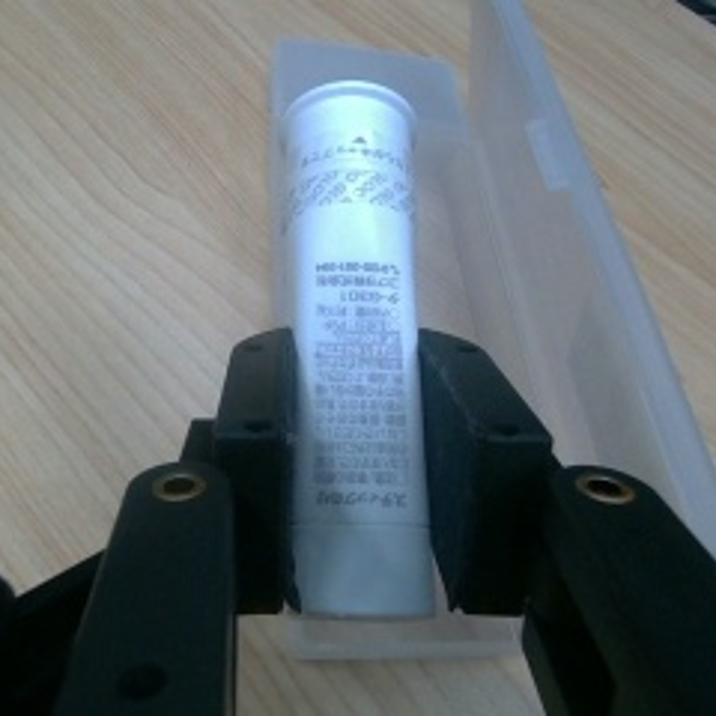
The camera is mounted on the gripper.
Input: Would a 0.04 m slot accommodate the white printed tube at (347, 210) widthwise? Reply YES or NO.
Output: YES.
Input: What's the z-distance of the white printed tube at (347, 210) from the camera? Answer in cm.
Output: 11 cm.
